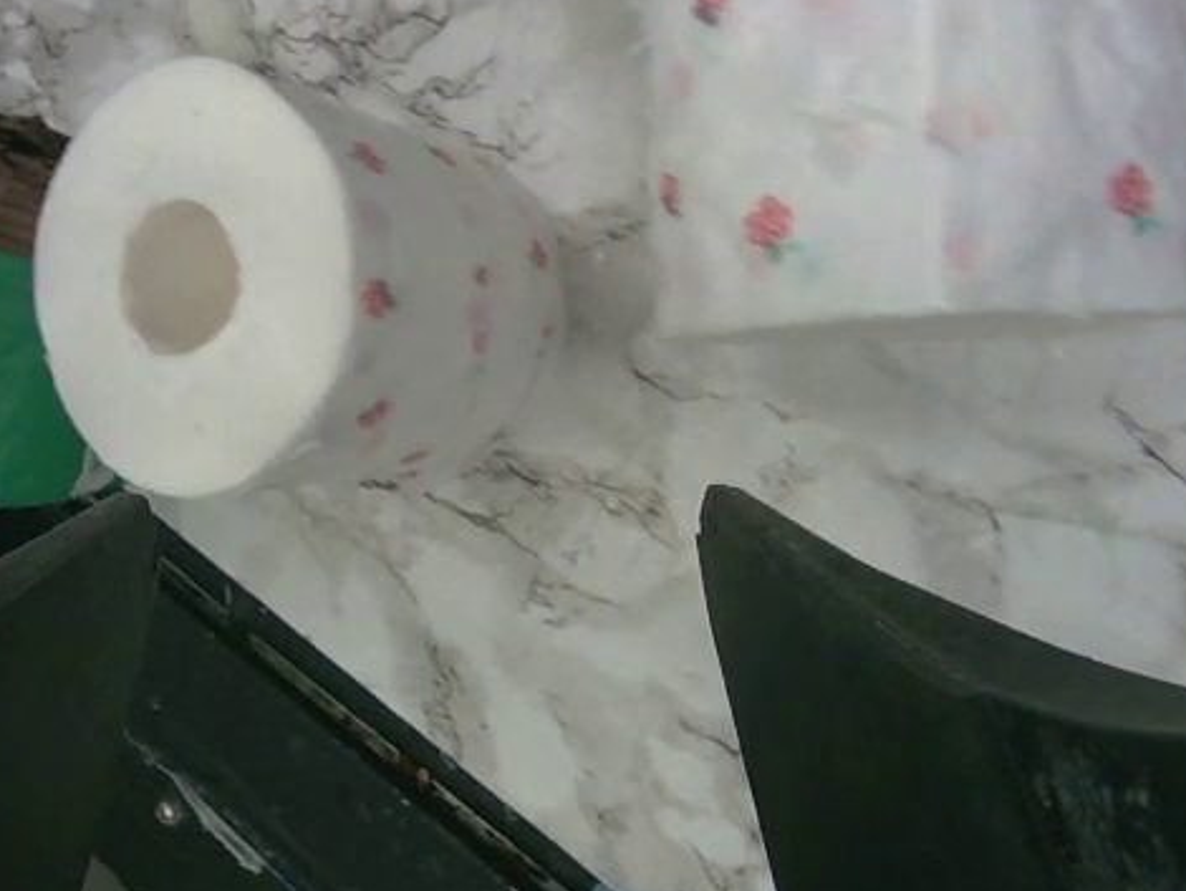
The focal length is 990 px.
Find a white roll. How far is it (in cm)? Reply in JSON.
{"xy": [291, 291], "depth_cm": 22.5}
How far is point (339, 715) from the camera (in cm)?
36.8
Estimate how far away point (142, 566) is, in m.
0.142
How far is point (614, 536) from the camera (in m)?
0.308
